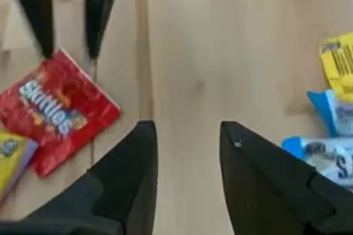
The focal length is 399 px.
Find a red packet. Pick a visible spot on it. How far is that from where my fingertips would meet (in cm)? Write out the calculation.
Where the fingertips would meet: at (189, 137), depth ≈ 11.0 cm
Red packet: at (54, 107), depth ≈ 29.3 cm
Forward = object depth - fingertip depth = 29.3 - 11.0 = 18.3 cm
Right of the fingertips ≈ -8.3 cm
Down from the fingertips ≈ 0.9 cm
Straight-line distance = √(forward² + right² + down²) = √(18.3² + (-8.3)² + 0.9²) = 20.1 cm
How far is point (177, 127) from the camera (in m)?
0.27
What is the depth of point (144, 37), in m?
0.32
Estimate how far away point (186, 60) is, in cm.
30.1
